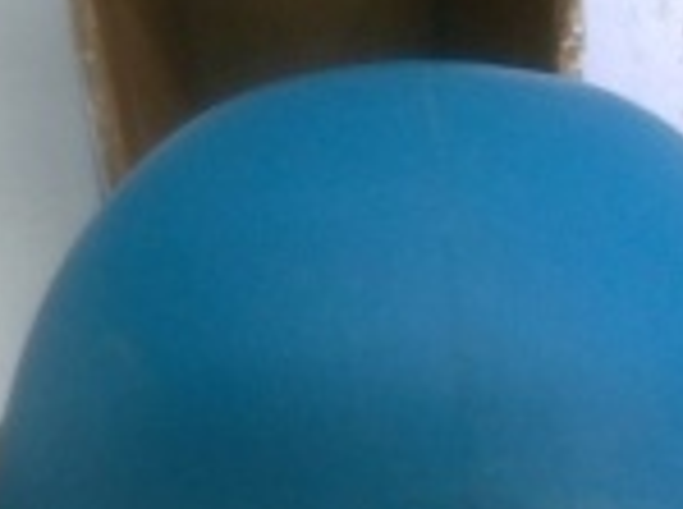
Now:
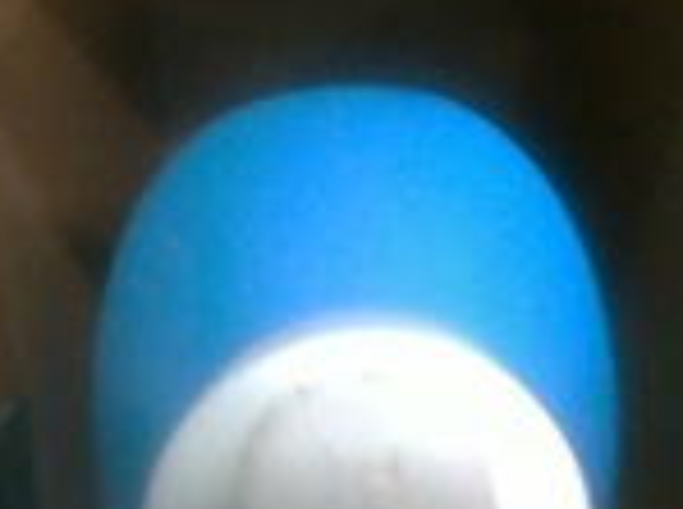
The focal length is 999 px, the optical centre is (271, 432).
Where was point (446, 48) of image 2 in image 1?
[389, 55]
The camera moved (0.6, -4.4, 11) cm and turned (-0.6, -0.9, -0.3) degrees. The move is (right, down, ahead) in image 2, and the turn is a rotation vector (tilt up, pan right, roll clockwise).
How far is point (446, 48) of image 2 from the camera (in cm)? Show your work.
Match in image 1: (389, 55)
Lens distortion: small
Corrected for the turn = (389, 55) rotated by (0.6, 0.9, 0.3) degrees = (407, 43)
Disparity in x = 407 - 446 = -39 px
Pixels from centre = 407 - 271 = 136 px
Depth = (focal length · move right - pixels from centre · move ahead) / disparity = (999 · 0.6 - 136 · 11) / (-39) = (599.4 - 1496) / (-39) = -896.6 / (-39) = 23.0 cm
